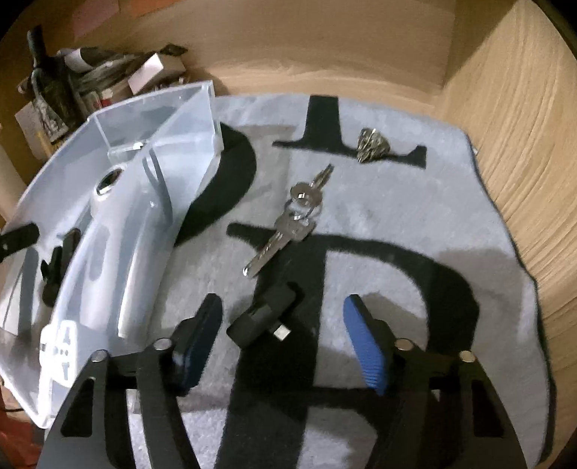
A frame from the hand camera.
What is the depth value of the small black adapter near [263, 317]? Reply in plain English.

About 12.1 centimetres.

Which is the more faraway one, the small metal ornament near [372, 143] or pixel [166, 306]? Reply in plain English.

The small metal ornament near [372, 143] is farther.

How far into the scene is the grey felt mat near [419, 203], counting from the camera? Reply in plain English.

About 17.6 centimetres from the camera.

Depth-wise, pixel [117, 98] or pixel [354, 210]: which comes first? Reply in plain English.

The closer one is pixel [354, 210].

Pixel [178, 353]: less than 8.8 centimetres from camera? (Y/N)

Y

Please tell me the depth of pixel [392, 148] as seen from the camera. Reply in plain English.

That's 22.4 centimetres.

